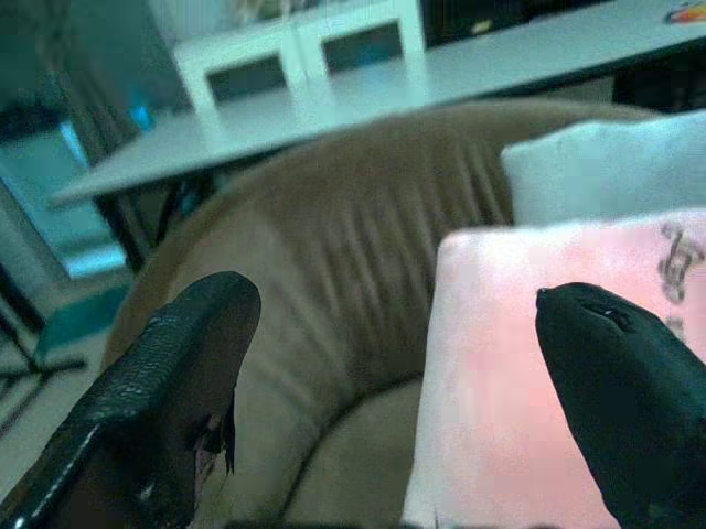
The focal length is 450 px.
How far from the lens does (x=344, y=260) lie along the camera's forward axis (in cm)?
62.9

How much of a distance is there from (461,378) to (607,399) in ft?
1.089

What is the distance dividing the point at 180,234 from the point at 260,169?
153mm

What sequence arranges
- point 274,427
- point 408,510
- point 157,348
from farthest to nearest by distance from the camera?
point 274,427
point 408,510
point 157,348

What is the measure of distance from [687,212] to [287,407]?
1.572 feet

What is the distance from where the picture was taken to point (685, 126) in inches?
17.76

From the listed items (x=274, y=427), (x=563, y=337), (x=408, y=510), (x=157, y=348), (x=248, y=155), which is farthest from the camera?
(x=248, y=155)

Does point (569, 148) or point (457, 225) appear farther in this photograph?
point (457, 225)

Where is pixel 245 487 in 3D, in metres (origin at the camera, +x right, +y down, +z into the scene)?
(-0.130, 0.255, 0.508)

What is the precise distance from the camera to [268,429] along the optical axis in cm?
55.2

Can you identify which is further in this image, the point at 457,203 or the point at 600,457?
the point at 457,203

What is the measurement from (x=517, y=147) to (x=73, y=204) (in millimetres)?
754

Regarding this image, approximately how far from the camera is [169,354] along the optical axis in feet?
0.215

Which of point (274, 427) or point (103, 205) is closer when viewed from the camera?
point (274, 427)

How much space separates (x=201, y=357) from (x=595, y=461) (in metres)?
0.071

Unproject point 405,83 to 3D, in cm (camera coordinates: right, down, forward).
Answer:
(9.5, -37.8, 94.5)

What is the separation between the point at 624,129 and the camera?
0.482 meters

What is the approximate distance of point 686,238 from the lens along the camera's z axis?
0.345m

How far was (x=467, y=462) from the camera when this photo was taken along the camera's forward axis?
0.368 metres

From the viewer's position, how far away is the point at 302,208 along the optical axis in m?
0.627

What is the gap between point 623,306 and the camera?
0.077 metres

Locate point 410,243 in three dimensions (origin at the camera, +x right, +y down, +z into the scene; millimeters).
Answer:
(72, -28, 638)

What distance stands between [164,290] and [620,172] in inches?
20.38
